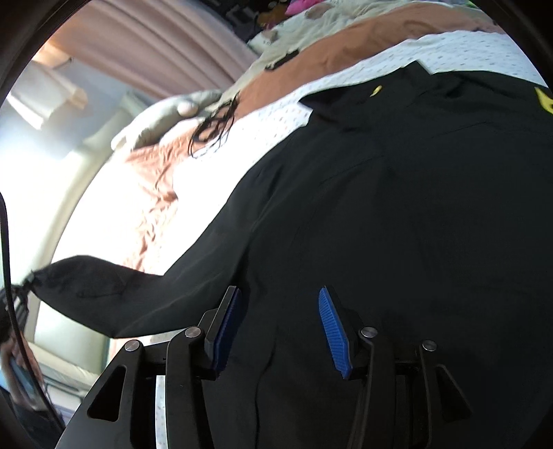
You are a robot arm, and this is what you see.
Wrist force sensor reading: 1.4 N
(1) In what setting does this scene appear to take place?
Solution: The scene appears to take place over a bed covered with bedding.
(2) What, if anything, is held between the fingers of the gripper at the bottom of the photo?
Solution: Nothing between its open fingers
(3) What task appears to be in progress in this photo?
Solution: A black garment appears to be being arranged or folded.
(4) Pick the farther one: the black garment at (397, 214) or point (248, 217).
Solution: point (248, 217)
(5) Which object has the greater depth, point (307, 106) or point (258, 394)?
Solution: point (307, 106)
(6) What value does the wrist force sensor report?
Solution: The wrist force sensor reports 1.4 N.
